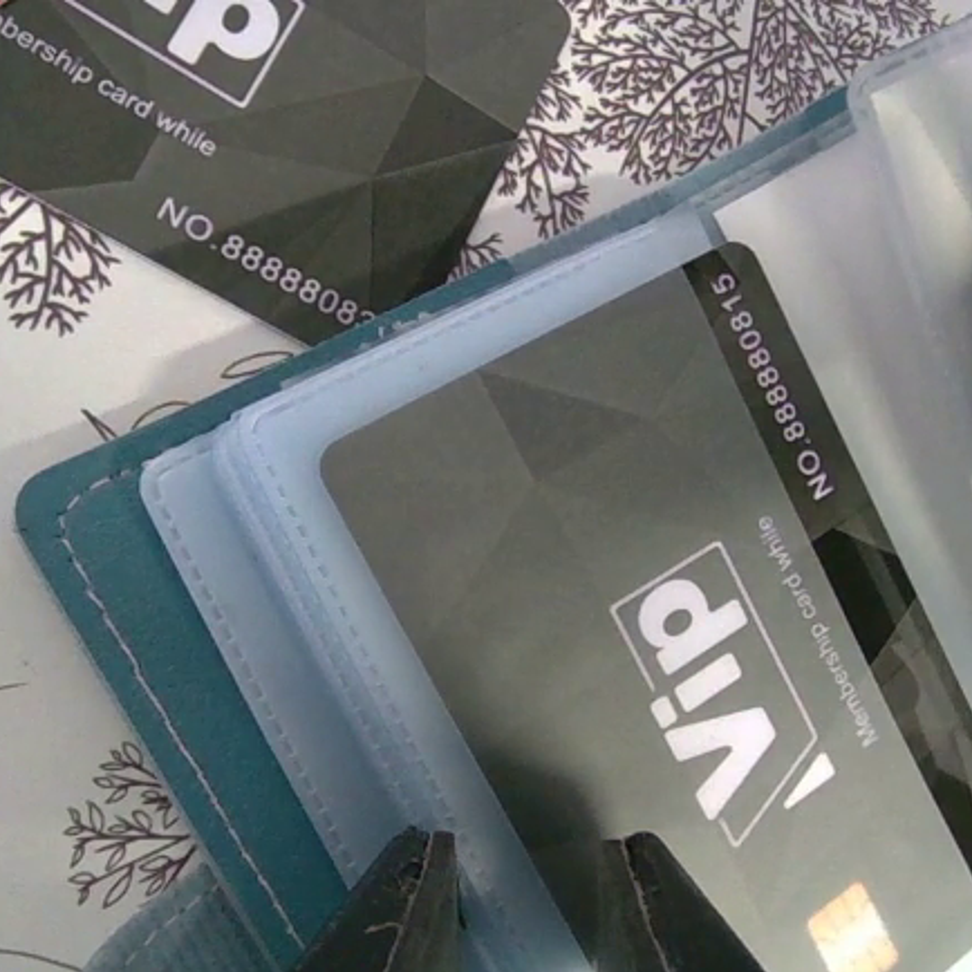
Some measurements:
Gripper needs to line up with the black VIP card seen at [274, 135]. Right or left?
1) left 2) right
1) left
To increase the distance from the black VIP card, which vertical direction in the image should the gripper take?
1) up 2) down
2) down
